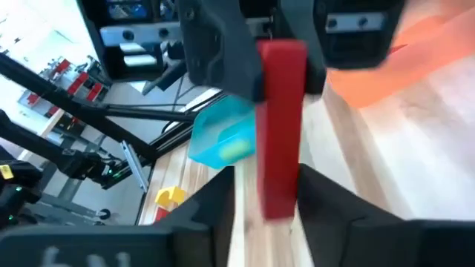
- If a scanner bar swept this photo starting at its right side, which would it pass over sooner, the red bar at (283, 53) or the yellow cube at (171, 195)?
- The red bar.
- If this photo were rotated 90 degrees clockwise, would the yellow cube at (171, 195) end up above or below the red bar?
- Above.
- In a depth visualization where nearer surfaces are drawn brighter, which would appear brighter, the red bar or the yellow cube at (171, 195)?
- The red bar.
